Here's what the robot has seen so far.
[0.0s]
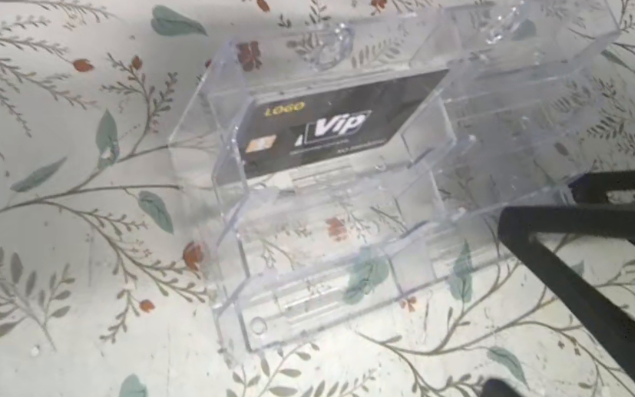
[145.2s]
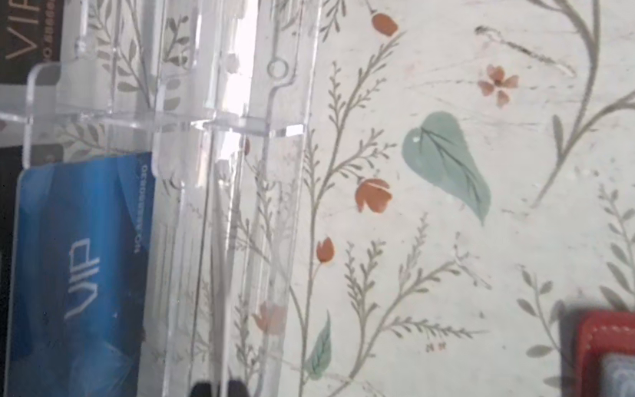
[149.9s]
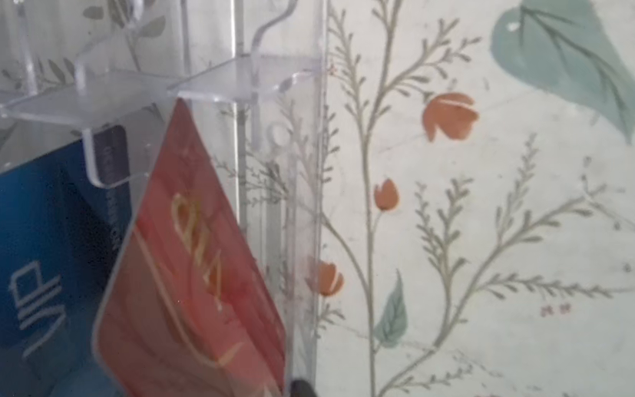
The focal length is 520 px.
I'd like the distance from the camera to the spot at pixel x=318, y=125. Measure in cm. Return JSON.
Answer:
{"answer_cm": 13.4}
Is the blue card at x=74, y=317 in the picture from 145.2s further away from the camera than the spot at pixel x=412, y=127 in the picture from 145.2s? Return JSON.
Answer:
{"answer": false}
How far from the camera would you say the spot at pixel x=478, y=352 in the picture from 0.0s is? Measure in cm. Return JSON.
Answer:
{"answer_cm": 30.3}
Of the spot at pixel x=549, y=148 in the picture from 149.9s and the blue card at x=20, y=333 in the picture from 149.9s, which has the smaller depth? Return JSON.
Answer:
{"answer": "blue card at x=20, y=333 in the picture from 149.9s"}
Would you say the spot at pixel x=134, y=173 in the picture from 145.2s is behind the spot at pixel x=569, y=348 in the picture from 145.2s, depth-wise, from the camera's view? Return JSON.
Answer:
{"answer": false}
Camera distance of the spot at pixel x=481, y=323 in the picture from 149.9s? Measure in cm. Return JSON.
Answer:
{"answer_cm": 14.6}
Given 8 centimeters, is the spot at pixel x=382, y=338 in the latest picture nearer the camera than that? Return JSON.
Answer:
{"answer": false}
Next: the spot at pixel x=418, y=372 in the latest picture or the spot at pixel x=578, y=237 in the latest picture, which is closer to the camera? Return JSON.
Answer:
{"answer": "spot at pixel x=578, y=237 in the latest picture"}
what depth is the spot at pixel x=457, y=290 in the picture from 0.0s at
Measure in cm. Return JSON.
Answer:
{"answer_cm": 30.8}
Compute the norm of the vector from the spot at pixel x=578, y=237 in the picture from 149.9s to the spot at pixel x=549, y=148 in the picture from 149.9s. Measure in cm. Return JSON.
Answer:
{"answer_cm": 2.0}
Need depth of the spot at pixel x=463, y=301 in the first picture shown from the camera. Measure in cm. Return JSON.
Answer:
{"answer_cm": 30.7}
